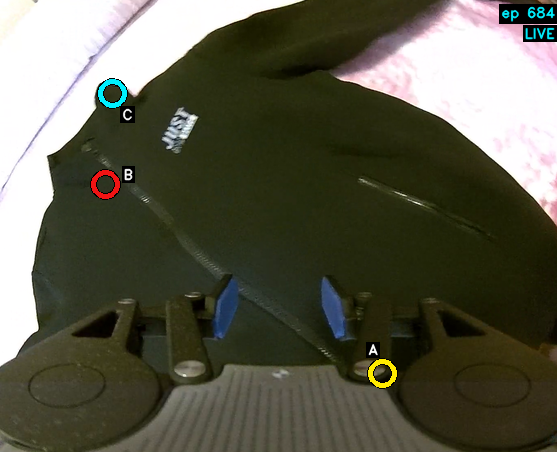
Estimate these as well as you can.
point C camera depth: 36.6 centimeters
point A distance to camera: 6.0 centimeters
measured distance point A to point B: 37.2 centimeters
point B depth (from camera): 33.2 centimeters
